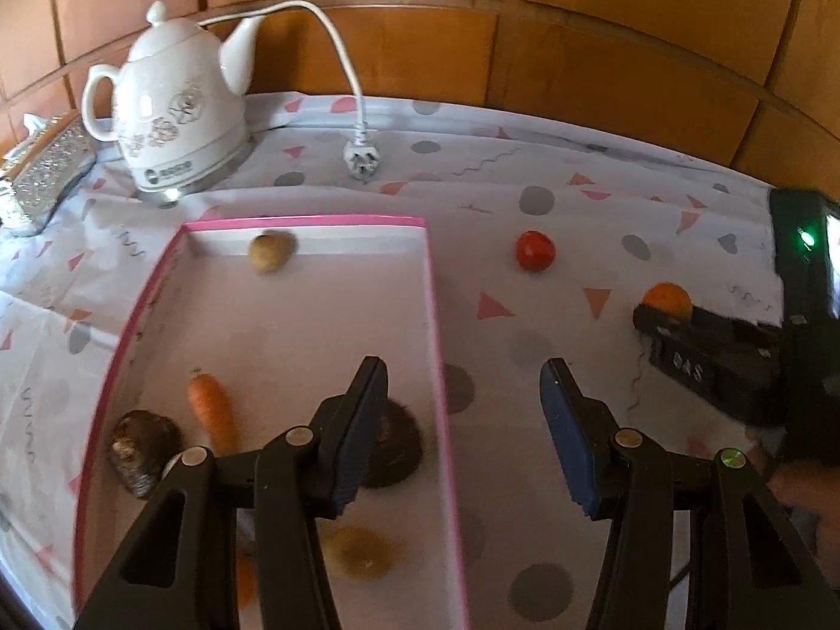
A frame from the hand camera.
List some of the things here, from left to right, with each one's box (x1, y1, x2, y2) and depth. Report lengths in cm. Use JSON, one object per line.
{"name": "white box with pink rim", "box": [73, 215, 469, 630], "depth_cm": 19.6}
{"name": "white ceramic electric kettle", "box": [81, 0, 380, 200], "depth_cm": 24.2}
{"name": "orange carrot", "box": [187, 369, 238, 457], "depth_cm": 14.3}
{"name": "white power plug", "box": [199, 0, 381, 182], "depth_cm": 31.7}
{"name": "brown potato", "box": [248, 231, 297, 274], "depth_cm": 21.6}
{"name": "brown potato", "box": [322, 526, 398, 581], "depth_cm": 10.5}
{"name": "dark brown round vegetable", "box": [361, 398, 423, 488], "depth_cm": 13.9}
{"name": "red tomato", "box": [515, 230, 556, 273], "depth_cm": 25.4}

